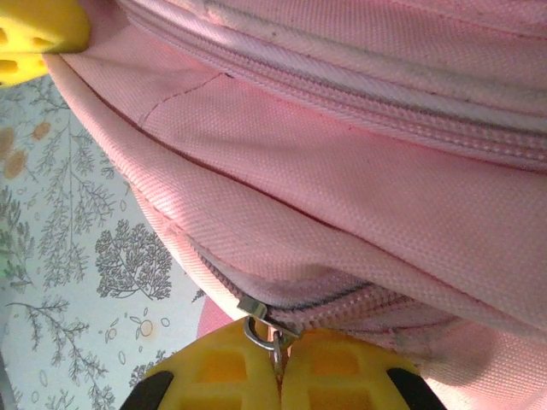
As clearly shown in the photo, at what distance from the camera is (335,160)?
84mm

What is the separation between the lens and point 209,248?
0.079 metres

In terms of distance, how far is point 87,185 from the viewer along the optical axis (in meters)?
0.256

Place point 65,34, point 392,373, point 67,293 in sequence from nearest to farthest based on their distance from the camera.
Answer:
point 392,373, point 65,34, point 67,293

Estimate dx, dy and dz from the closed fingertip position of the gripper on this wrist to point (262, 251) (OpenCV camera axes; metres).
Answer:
(-0.004, -0.025, -0.018)

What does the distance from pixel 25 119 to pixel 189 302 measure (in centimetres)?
27.0

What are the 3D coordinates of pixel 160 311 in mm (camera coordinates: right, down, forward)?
(-69, 63, 197)

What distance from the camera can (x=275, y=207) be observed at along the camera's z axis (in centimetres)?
7.9

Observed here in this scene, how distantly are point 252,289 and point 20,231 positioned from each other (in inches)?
10.85

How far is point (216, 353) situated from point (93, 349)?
17.7 centimetres

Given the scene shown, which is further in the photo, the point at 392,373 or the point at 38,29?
the point at 38,29

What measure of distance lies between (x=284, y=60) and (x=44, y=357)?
0.796ft

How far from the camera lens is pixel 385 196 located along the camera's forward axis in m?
0.078

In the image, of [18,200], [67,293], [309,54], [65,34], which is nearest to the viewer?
[309,54]

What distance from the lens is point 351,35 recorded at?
3.36 inches

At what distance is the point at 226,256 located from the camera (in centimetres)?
7.8

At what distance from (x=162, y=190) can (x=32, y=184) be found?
272 mm

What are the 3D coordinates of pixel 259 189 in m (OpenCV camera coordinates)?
(-0.004, -0.004, 0.083)

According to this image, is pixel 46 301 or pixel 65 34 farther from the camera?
pixel 46 301

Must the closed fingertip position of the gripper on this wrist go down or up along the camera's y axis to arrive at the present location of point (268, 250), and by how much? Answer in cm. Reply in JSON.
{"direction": "up", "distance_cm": 2.5}

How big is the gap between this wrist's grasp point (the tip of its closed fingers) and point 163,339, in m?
0.124

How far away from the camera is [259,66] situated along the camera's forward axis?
95 millimetres

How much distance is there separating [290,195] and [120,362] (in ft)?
0.583

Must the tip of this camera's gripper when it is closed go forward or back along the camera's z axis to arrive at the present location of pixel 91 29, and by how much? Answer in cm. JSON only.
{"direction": "forward", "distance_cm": 2.9}

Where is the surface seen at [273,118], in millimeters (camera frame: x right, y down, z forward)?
(-1, -24, 92)

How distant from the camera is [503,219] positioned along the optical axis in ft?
0.242

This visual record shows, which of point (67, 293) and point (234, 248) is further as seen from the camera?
point (67, 293)
